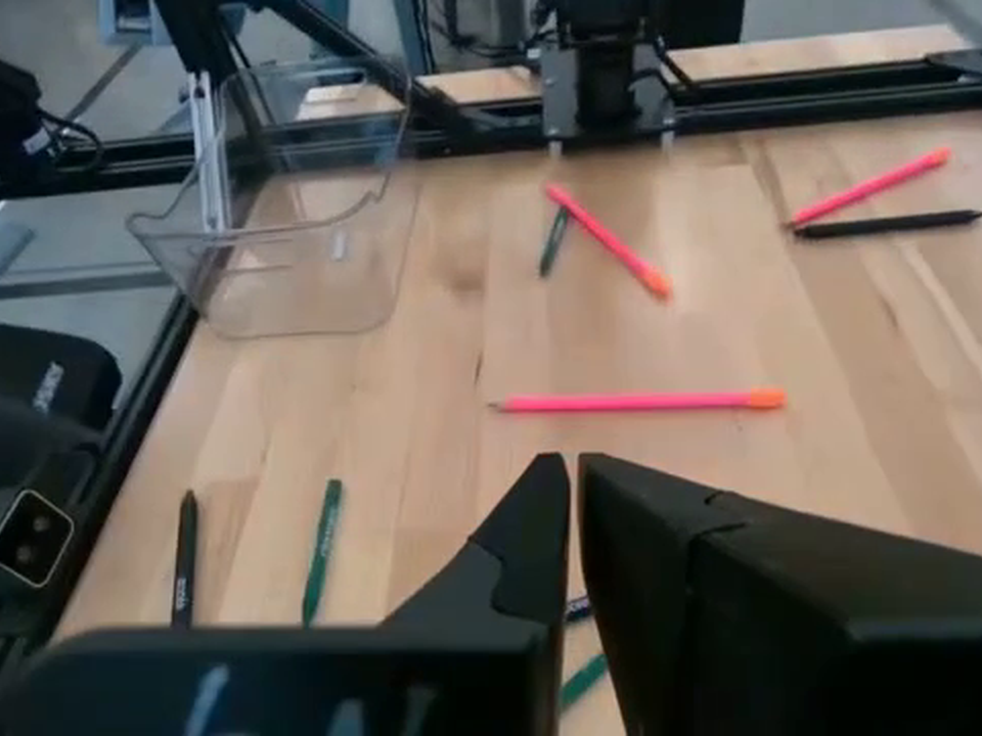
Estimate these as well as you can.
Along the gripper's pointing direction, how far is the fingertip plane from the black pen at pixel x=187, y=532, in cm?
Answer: 24.0cm
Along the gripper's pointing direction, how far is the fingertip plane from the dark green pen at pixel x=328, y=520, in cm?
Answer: 24.2cm
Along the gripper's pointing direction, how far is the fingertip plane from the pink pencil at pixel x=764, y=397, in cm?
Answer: 29.3cm
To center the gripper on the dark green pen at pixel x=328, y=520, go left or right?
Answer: left
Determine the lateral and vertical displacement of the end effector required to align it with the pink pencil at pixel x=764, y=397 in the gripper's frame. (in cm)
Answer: 14.5cm right and 11.0cm down
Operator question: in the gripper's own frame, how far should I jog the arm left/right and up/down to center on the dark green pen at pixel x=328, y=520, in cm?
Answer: 12.4cm left and 16.7cm down
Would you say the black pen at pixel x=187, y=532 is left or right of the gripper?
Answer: left
